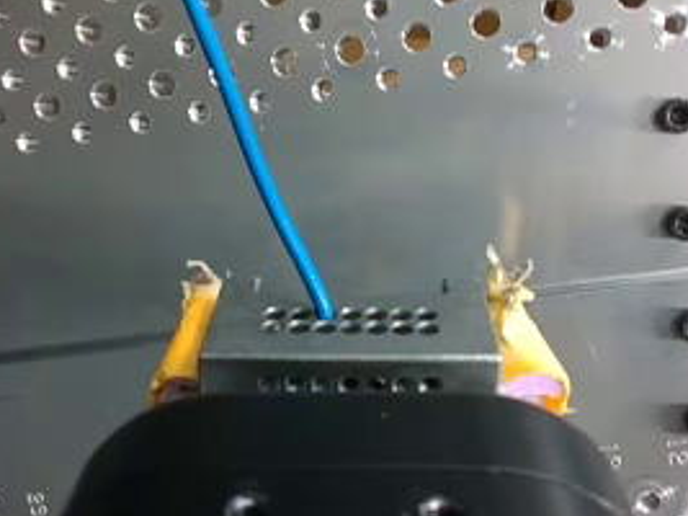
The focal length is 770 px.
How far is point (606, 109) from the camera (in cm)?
23.8
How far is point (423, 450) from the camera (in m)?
0.082
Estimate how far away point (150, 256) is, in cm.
25.8
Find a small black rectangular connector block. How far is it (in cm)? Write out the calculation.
Position in the image: (405, 341)
Edge pixels: (206, 342), (492, 339)
Size in pixels = sqrt((492 - 206)^2 + (342 - 339)^2) = 286 px
Real size ≈ 4.1 cm
Distance = focal length * real size / size in pixels = 770 * 4.1 / 286 = 11.0 cm
